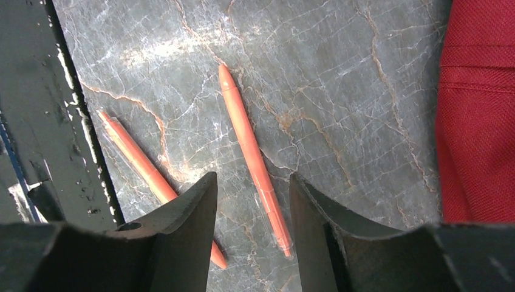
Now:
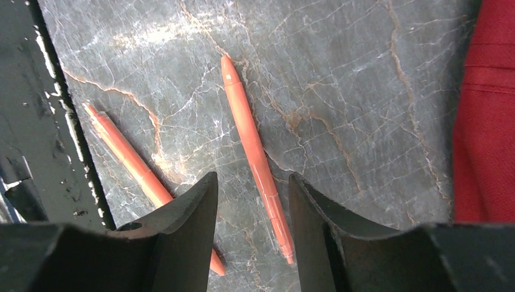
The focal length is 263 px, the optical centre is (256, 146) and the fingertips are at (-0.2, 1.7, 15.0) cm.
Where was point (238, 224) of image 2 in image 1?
[238, 219]
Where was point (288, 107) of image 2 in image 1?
[280, 109]
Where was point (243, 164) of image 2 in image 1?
[241, 163]
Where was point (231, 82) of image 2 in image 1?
[228, 88]
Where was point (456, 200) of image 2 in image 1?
[443, 193]
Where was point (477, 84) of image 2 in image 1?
[451, 82]
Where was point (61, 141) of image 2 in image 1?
[77, 145]
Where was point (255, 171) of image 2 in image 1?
[252, 169]
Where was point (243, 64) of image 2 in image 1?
[238, 72]
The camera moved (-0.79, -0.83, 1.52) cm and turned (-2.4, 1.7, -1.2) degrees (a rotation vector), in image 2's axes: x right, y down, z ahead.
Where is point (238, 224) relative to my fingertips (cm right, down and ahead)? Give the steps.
Same point in image 1: (238, 219)
Lens distortion: small
Corrected for the turn = (238, 219) rotated by (2.4, -1.7, 1.2) degrees = (229, 207)
Parallax in y = 207 - 224 = -17 px
Pixels from centre = 207 - 146 = 61 px
Depth = (focal length * move down - pixels from centre * move ahead) / parallax = (263 * (-0.83) - 61 * 1.52) / (-17) = (-218.29 - 92.72) / (-17) = -311.01 / (-17) = 18.3 cm
Right of the camera = (x - centre x) * depth / focal length = (238 - 256) * 18.3 / 263 = -1.3 cm
Down from the camera = (y - centre y) * depth / focal length = (224 - 146) * 18.3 / 263 = 5.4 cm
Offset = (right, down, depth) - fingertips = (-1.3, 5.4, 18.3) - (-0.2, 1.7, 15.0) = (-1.1, 3.7, 3.3) cm
Between the fingers? no
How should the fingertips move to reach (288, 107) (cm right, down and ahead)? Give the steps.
Same point in image 1: (280, 109)
Lens distortion: small
Corrected for the turn = (280, 109) rotated by (2.4, -1.7, 1.2) degrees = (273, 98)
Parallax in x = 273 - 288 = -15 px
Pixels from centre = 273 - 256 = 17 px
Depth = (focal length * move right - pixels from centre * move ahead) / parallax = (263 * (-0.79) - 17 * 1.52) / (-15) = (-207.77 - 25.84) / (-15) = -233.61 / (-15) = 15.6 cm
Right of the camera = (x - centre x) * depth / focal length = (288 - 256) * 15.6 / 263 = 1.9 cm
Down from the camera = (y - centre y) * depth / focal length = (107 - 146) * 15.6 / 263 = -2.3 cm
Offset = (right, down, depth) - fingertips = (1.9, -2.3, 15.6) - (-0.2, 1.7, 15.0) = (2.1, -4.0, 0.6) cm
Between the fingers? no
